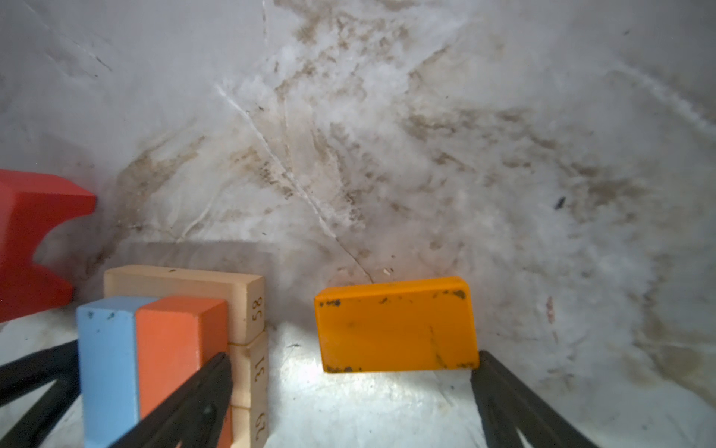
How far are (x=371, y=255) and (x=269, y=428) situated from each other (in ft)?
0.305

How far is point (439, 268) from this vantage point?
0.335 feet

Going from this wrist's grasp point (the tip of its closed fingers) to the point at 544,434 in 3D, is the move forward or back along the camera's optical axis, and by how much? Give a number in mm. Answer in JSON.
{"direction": "back", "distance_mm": 34}

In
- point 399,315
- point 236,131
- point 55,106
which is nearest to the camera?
point 399,315

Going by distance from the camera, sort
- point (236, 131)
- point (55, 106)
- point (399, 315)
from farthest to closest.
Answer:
point (55, 106) > point (236, 131) > point (399, 315)

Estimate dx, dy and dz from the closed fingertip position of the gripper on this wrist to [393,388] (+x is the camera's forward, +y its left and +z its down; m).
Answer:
(0.013, -0.018, 0.016)

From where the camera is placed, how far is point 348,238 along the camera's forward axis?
0.357 feet

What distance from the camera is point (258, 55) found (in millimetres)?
114

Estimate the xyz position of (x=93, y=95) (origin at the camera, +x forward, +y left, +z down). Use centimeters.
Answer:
(13.2, 13.6, -6.3)

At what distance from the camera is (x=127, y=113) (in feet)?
0.421

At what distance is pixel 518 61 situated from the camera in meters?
0.094

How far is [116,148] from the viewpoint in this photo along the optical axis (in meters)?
0.130

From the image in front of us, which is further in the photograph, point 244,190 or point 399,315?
point 244,190

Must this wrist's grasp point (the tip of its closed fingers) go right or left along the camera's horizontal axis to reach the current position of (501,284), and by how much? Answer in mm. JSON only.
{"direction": "right", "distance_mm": 59}

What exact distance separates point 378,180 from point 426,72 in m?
0.044

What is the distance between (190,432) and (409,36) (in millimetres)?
149

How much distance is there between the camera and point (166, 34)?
122 millimetres

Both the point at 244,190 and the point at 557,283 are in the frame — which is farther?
the point at 244,190

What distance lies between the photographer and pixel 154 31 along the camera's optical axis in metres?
0.123

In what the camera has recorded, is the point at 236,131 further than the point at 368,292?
Yes

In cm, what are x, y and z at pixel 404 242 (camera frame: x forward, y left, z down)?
(10.4, -2.1, 0.8)

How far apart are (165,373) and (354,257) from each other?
0.083 m

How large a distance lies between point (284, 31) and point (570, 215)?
0.135 m

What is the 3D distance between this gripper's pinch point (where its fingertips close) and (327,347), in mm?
10

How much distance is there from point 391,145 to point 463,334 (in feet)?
0.236

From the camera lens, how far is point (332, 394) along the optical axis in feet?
0.370

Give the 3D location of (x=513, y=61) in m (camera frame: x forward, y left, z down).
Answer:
(0.094, -0.060, -0.056)
